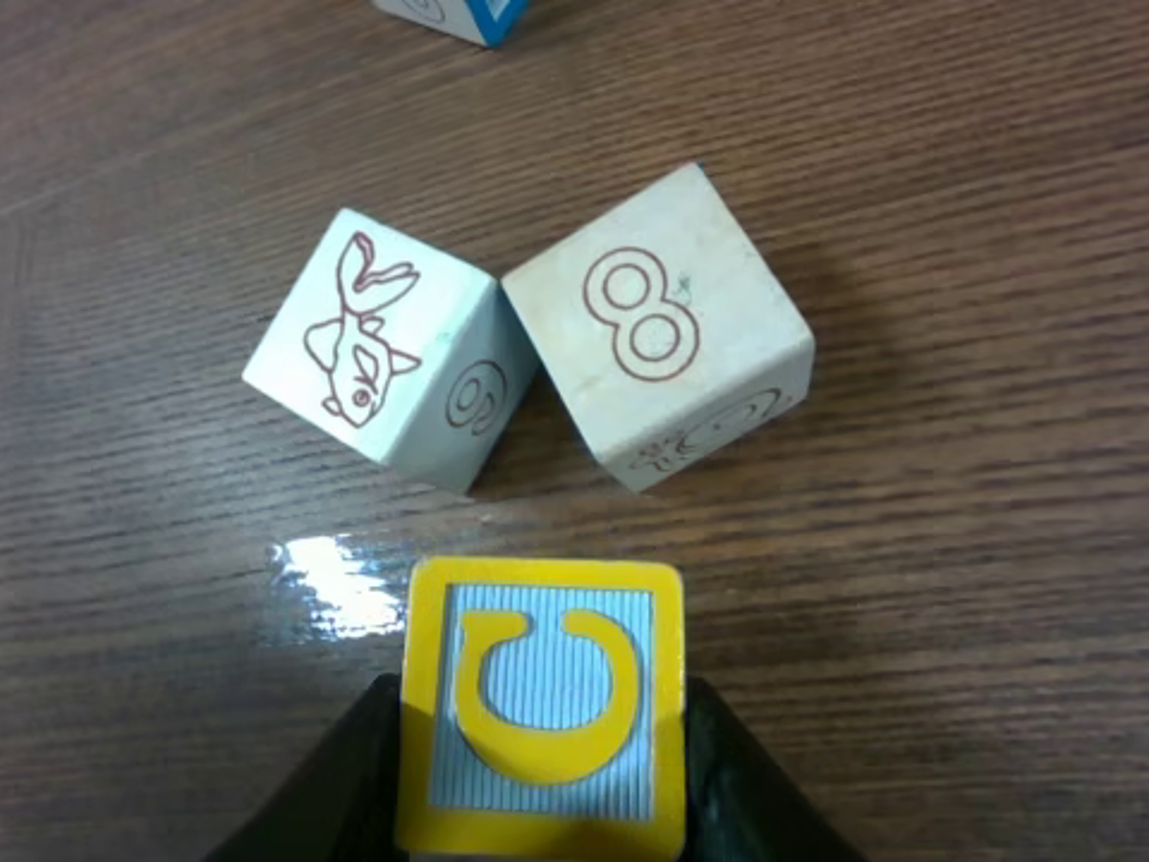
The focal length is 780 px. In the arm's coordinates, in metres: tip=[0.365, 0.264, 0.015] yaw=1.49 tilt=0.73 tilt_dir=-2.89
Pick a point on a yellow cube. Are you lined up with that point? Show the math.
Yellow cube: at (542, 669)
Spot straight below the gripper: (541, 714)
Gap right in the picture ≈ 0.004 m
Gap up in the picture ≈ 0.006 m
Picture right, in the arm's axes = (cos(yaw), sin(yaw)) = (cos(1.49), sin(1.49)) = (0.081, 0.997)
Picture up, in the arm's axes = (-sin(yaw), cos(yaw)) = (-0.997, 0.081)
Move = gap right × picture right + gap up × picture up = 0.004 × (0.081, 0.997) + 0.006 × (-0.997, 0.081) = (-0.006, 0.004) m
Goal = tip + move = (0.365, 0.264) + (-0.006, 0.004) = (0.359, 0.268) m
Distance to move = √((-0.006)² + 0.004²) = 0.007 m
Lined up (within 0.02 m)? 0.007 < 0.02, so yes
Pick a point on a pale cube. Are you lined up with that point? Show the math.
Pale cube: at (671, 334)
Spot straight below the gripper: (541, 714)
Gap right in the picture ≈ 0.017 m
Gap up in the picture ≈ 0.046 m
Picture right, in the arm's axes = (cos(yaw), sin(yaw)) = (cos(1.49), sin(1.49)) = (0.081, 0.997)
Picture up, in the arm's axes = (-sin(yaw), cos(yaw)) = (-0.997, 0.081)
Move = gap right × picture right + gap up × picture up = 0.017 × (0.081, 0.997) + 0.046 × (-0.997, 0.081) = (-0.044, 0.021) m
Goal = tip + move = (0.365, 0.264) + (-0.044, 0.021) = (0.321, 0.285) m
Distance to move = √((-0.044)² + 0.021²) = 0.049 m
Lined up (within 0.02 m)? 0.049 ≥ 0.02, so no
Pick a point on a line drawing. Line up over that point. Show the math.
Line drawing: at (362, 362)
Spot straight below the gripper: (541, 714)
Gap right in the picture ≈ -0.025 m
Gap up in the picture ≈ 0.046 m
Picture right, in the arm's axes = (cos(yaw), sin(yaw)) = (cos(1.49), sin(1.49)) = (0.081, 0.997)
Picture up, in the arm's axes = (-sin(yaw), cos(yaw)) = (-0.997, 0.081)
Move = gap right × picture right + gap up × picture up = -0.025 × (0.081, 0.997) + 0.046 × (-0.997, 0.081) = (-0.048, -0.021) m
Goal = tip + move = (0.365, 0.264) + (-0.048, -0.021) = (0.317, 0.243) m
Distance to move = √((-0.048)² + (-0.021)²) = 0.052 m
Lined up before moving (within 0.02 m)? 0.052 ≥ 0.02, so no
